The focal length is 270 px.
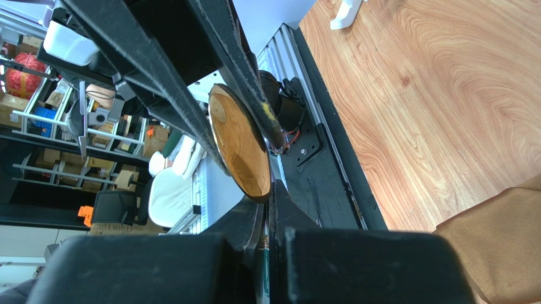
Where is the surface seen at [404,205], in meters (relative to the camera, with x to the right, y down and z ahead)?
(0.173, 0.069, 0.340)

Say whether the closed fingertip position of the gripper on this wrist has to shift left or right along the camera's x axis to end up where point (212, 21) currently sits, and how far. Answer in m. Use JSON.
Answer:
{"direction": "left", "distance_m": 0.021}

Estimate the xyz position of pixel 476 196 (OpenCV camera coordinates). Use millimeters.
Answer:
(218, 48, 281)

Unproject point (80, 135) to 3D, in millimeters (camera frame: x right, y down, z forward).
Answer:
(-439, -36, 634)

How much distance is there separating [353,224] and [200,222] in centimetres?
56.1

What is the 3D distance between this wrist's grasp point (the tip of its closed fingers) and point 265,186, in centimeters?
4.2

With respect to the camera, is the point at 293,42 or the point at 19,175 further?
the point at 19,175

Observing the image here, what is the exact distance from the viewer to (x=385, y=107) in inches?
15.69

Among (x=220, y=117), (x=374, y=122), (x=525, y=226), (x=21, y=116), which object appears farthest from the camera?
(x=21, y=116)

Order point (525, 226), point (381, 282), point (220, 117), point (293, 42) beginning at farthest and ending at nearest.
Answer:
1. point (293, 42)
2. point (525, 226)
3. point (220, 117)
4. point (381, 282)

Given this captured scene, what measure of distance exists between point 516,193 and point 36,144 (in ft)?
16.892

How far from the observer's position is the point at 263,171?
0.357 ft

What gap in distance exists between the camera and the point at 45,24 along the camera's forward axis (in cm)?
61.5

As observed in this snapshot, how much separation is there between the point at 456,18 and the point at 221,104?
0.383 meters

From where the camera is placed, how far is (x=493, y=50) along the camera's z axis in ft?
0.987

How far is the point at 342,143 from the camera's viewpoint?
453 mm

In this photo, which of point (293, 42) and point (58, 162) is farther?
point (58, 162)

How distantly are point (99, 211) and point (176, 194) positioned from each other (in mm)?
3290

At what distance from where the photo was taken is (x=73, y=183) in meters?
4.280

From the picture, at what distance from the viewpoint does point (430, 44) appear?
14.31 inches

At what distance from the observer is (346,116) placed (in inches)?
17.99

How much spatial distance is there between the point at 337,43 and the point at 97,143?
14.393 feet

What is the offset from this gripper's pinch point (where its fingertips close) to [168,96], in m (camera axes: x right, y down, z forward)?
(-0.037, -0.038, -0.046)

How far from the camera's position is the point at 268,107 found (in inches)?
4.24

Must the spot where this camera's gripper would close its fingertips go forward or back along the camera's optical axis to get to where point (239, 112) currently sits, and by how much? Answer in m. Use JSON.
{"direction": "back", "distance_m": 0.043}

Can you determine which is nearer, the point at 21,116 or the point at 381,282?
the point at 381,282
